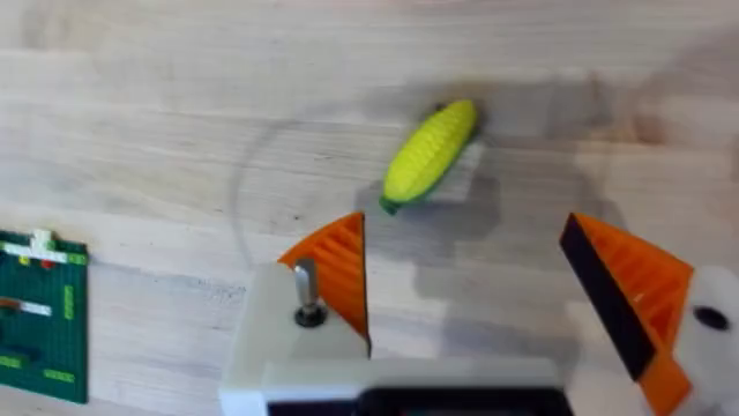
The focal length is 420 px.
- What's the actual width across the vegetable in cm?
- about 3.5 cm
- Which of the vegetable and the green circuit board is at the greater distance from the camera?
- the green circuit board
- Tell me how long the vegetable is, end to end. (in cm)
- about 9.4 cm
